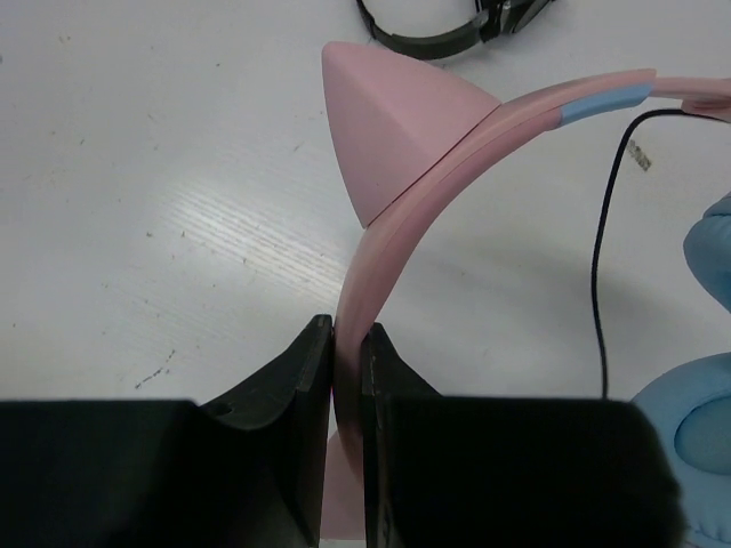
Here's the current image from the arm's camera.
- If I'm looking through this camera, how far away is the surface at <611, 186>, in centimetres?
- 36.1 cm
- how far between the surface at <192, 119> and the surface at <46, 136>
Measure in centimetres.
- 11.2 cm
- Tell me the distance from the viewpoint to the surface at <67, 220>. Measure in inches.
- 13.3 in
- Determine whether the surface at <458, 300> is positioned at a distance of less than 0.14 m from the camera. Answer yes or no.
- No
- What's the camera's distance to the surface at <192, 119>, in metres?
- 0.349 m
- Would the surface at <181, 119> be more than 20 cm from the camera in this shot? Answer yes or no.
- Yes
